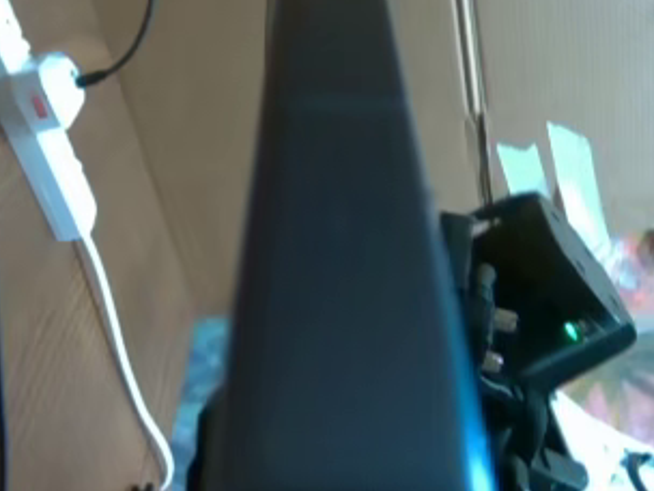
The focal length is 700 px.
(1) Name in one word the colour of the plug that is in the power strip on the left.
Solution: White
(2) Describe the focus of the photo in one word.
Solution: Blurry
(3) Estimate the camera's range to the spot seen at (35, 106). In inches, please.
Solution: 19.6 inches
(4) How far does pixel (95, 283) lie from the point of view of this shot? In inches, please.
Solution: 25.4 inches
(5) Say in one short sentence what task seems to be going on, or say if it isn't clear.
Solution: No clear task can be made out from this view.
